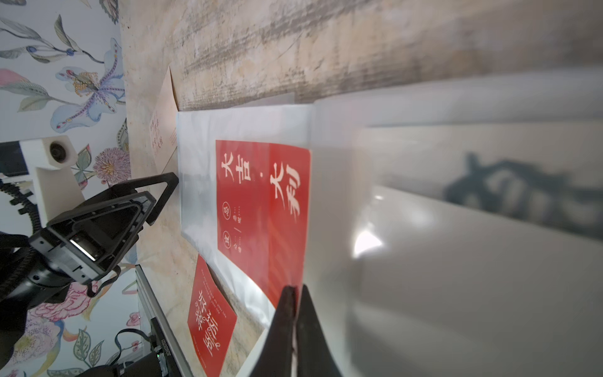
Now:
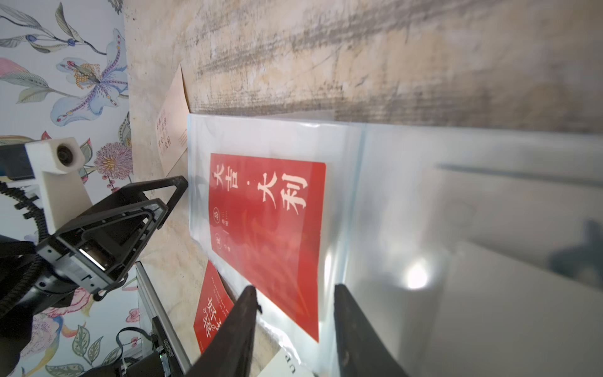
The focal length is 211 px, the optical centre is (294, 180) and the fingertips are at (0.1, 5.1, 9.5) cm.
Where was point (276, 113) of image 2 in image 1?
[248, 102]
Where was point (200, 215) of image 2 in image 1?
[189, 210]
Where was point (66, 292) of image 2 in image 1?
[60, 286]
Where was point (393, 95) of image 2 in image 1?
[345, 74]
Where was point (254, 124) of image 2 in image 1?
[230, 114]
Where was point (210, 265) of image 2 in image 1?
[200, 258]
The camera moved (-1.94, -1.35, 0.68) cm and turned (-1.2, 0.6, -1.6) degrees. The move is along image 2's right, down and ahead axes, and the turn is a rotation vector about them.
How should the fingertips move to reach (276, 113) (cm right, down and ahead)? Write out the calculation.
In image 1: (248, 102)
Lens distortion: small
Corrected for the turn = (248, 102) rotated by (1.2, -0.6, 1.6) degrees = (248, 95)
Disparity in x = 248 - 276 = -28 px
Pixels from centre = 248 - 294 = -46 px
Depth = (focal length · move right - pixels from centre · move ahead) / disparity = (211 · (-1.94) - (-46) · 0.68) / (-28) = (-409.34 - (-31.28)) / (-28) = -378.06 / (-28) = 13.5 cm
Right of the camera ≈ -1.1 cm
Down from the camera ≈ -4.0 cm
Offset = (right, down, depth) - fingertips = (-1.1, -4.0, 13.5) - (0.1, 5.1, 9.5) = (-1.2, -9.1, 4.0) cm
Between the fingers? no
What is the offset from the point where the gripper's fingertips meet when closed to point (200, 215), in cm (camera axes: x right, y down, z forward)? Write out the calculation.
In image 1: (189, 210)
Lens distortion: small
Corrected for the turn = (189, 210) rotated by (1.2, -0.6, 1.6) degrees = (186, 203)
Disparity in x = 186 - 200 = -14 px
Pixels from centre = 186 - 294 = -108 px
Depth = (focal length · move right - pixels from centre · move ahead) / disparity = (211 · (-1.94) - (-108) · 0.68) / (-14) = (-409.34 - (-73.44)) / (-14) = -335.9 / (-14) = 24.0 cm
Right of the camera ≈ -10.6 cm
Down from the camera ≈ 3.7 cm
Offset = (right, down, depth) - fingertips = (-10.6, 3.7, 24.0) - (0.1, 5.1, 9.5) = (-10.7, -1.4, 14.5) cm
Between the fingers? no
